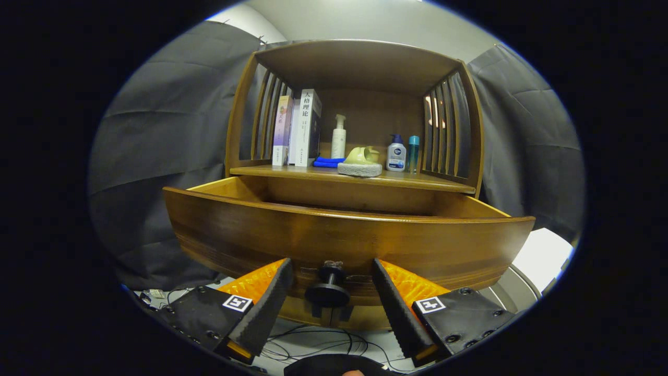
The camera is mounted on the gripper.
> does point <227, 124> exceed 1500 millimeters in distance from the camera
Reply YES or NO.
NO
> does the wooden drawer at <344, 237> exceed 70 millimeters in distance from the camera
Reply YES or NO.
YES
> does point <441, 213> exceed 300 millimeters in distance from the camera
Reply YES or NO.
YES
> does the blue-capped bottle at <396, 153> exceed 300 millimeters in distance from the camera
Reply YES or NO.
YES
> does the grey sponge at <361, 162> exceed 230 millimeters in distance from the camera
Reply YES or NO.
YES
